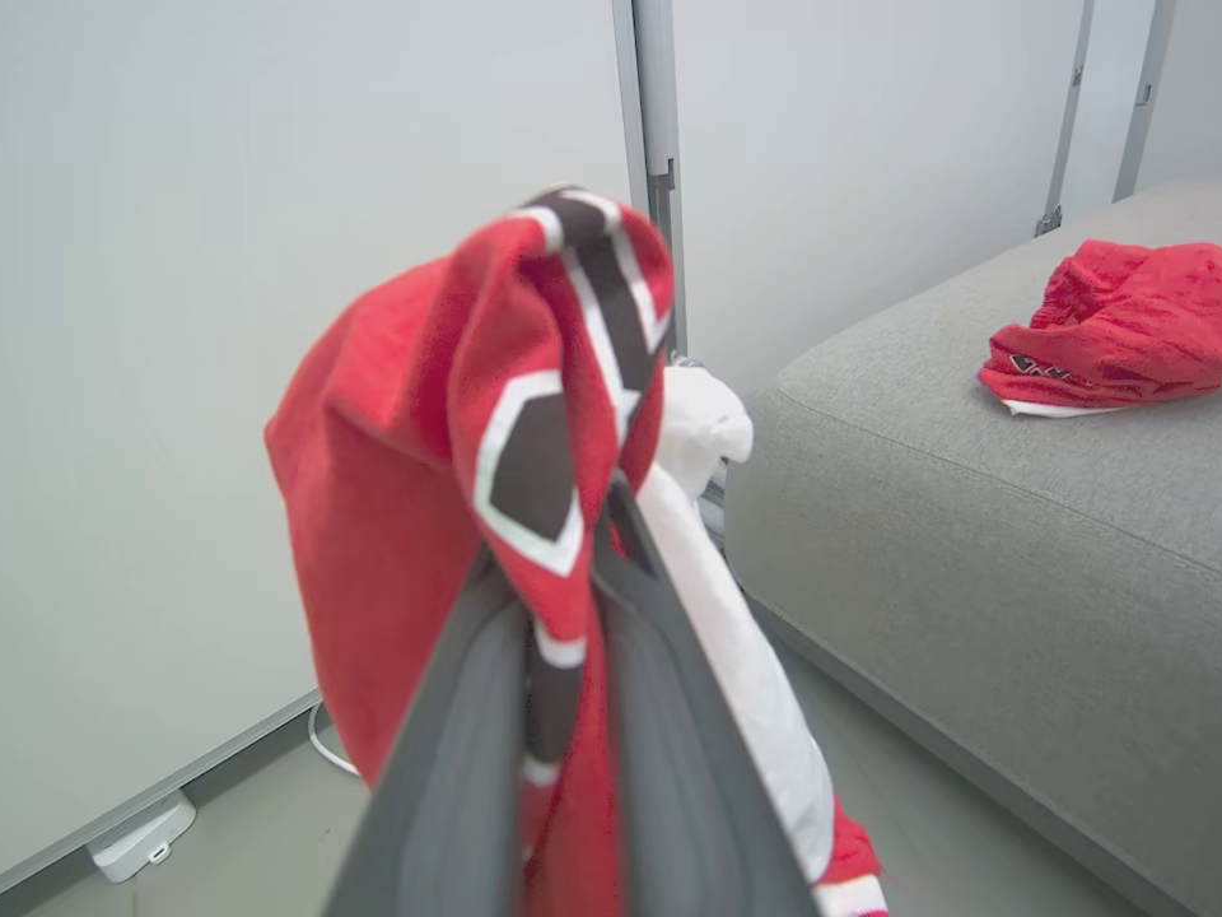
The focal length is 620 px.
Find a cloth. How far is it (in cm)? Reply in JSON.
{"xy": [1157, 316], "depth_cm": 37.7}
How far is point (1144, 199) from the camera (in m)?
0.82
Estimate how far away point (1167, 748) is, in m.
0.34
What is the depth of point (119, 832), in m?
0.61
